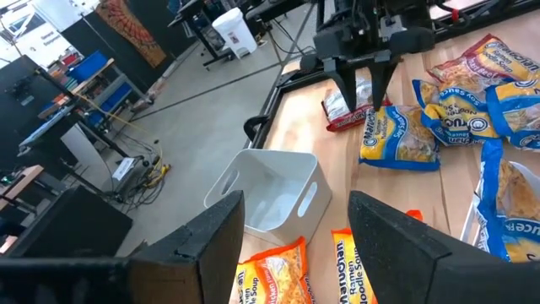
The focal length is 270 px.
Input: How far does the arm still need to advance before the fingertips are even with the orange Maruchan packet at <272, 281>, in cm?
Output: 19
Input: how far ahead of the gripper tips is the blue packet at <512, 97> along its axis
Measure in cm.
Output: 26
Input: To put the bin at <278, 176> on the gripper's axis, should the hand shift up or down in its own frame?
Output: down
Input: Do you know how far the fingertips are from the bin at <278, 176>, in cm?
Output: 43
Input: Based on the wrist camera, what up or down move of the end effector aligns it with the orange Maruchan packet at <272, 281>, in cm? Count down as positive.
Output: +23
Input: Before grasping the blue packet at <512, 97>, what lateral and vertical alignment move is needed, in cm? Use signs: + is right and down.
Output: [+30, -1]
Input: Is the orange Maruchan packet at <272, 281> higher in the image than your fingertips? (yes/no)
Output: no
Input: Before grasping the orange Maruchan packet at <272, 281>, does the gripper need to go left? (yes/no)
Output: yes
